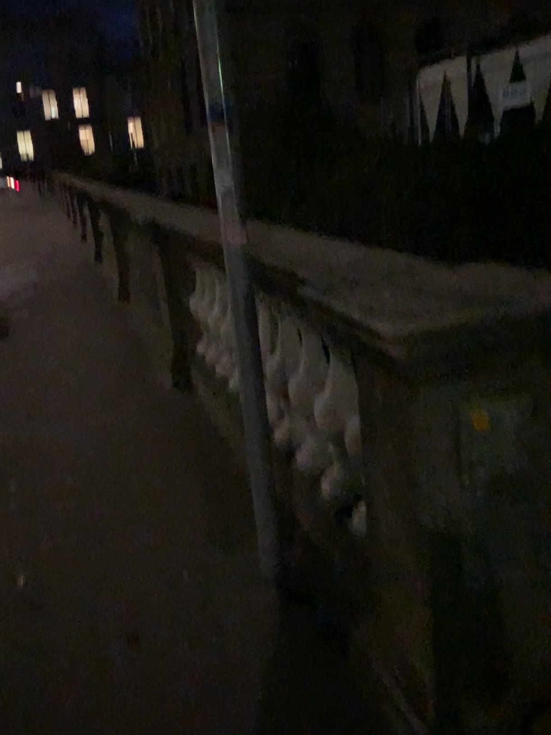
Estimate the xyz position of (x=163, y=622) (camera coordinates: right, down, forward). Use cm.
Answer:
(-35, 78, 221)

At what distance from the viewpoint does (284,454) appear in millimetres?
2850

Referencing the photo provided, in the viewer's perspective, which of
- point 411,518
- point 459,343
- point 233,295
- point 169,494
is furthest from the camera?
point 169,494

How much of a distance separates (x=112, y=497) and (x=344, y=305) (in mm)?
1925

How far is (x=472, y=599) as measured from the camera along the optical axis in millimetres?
1606

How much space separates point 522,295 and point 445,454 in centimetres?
36

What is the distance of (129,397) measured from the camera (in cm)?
426

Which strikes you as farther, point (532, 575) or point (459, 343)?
point (532, 575)

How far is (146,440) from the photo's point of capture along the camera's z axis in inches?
141

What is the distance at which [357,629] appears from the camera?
1.87m

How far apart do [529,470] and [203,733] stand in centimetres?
102

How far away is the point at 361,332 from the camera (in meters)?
1.61

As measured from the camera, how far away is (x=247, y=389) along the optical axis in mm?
2121

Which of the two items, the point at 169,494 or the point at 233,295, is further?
the point at 169,494

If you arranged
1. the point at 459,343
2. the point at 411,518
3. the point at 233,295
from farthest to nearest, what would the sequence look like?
1. the point at 233,295
2. the point at 411,518
3. the point at 459,343

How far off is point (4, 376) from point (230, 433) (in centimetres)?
213

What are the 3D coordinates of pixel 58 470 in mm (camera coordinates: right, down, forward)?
(-1017, 484, 3342)

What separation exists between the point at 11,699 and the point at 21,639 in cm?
26

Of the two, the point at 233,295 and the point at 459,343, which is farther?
the point at 233,295

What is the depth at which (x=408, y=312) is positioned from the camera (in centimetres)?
132

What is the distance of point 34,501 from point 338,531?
1454 mm

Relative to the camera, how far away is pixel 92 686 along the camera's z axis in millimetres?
1985

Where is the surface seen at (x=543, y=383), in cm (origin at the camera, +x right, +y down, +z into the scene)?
(57, 3, 154)
